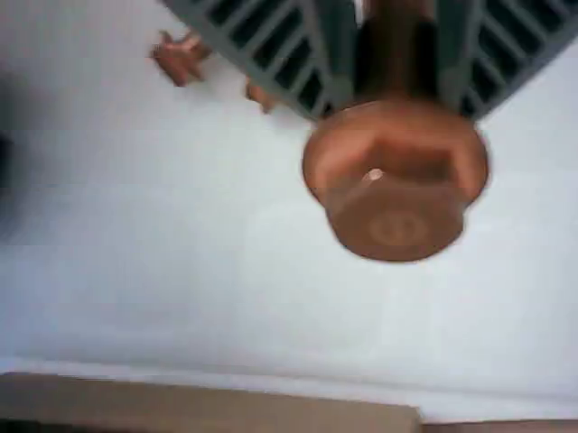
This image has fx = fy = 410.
**Question:** Estimate how far from the lens the surface at (442,261) is. Roughly is fine.
**Answer:** 12 inches

**Question:** How far is the surface at (84,119) from where the picture was taken? Roughly is fine.
**Answer:** 11 inches

**Question:** What's the distance to the surface at (18,302) from the camera position? Roughly is fine.
**Answer:** 11 inches

**Question:** Can you estimate how far the surface at (33,306) is from the surface at (84,119)? Roughly is fine.
**Answer:** 5 inches

**Question:** So how far is the surface at (442,261) from the surface at (18,302)? Roughly is fine.
**Answer:** 12 inches

**Question:** The surface at (259,391) to the surface at (119,364), how far? Roughly is fine.
**Answer:** 4 inches

**Question:** Depth of the surface at (119,364) from the viewer? Roughly is fine.
**Answer:** 11 inches

**Question:** In this photo, does the surface at (33,306) lie less than 6 inches from the point the shot was taken from?
**Answer:** No

